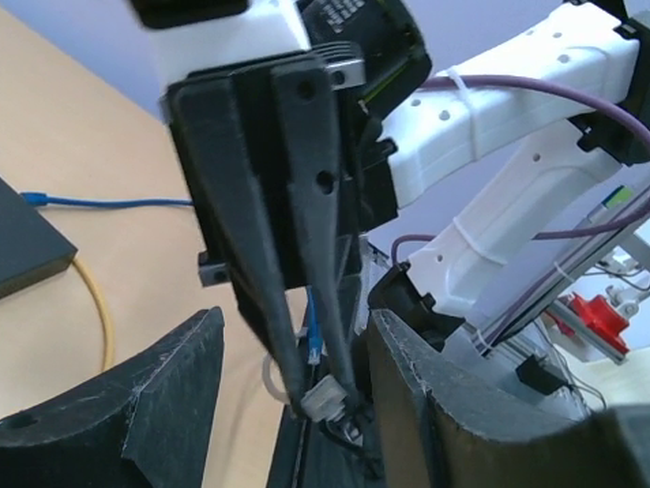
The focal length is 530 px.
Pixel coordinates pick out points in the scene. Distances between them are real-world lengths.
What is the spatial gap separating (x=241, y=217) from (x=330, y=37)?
0.120 m

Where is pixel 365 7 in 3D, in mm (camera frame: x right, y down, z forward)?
(20, -114, 260)

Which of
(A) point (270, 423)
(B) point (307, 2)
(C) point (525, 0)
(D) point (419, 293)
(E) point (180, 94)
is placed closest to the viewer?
(E) point (180, 94)

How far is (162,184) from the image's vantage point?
2.091 feet

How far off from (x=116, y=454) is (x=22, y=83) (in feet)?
2.154

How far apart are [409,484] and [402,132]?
0.882 feet

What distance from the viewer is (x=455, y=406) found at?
7.8cm

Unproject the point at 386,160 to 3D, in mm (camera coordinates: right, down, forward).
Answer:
(36, -50, 321)

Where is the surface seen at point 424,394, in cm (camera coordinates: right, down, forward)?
(1.6, 2.4, 8.5)

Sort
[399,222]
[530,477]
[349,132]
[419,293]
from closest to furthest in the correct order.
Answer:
[530,477], [349,132], [419,293], [399,222]

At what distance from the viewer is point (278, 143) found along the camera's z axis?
0.643 feet

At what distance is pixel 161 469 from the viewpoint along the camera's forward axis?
0.296 ft

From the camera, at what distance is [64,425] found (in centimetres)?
6.8

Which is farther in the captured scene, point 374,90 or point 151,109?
point 151,109

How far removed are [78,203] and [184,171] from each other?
34.5 centimetres

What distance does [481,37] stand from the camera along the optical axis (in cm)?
70.0

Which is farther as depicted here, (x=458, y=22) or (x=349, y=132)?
(x=458, y=22)

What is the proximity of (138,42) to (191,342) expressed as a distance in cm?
73.3

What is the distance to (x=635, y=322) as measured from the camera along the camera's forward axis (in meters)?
2.440

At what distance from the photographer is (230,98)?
18.8cm

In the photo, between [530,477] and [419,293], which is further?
[419,293]

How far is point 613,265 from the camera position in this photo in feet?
4.266

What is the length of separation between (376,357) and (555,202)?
0.363 metres
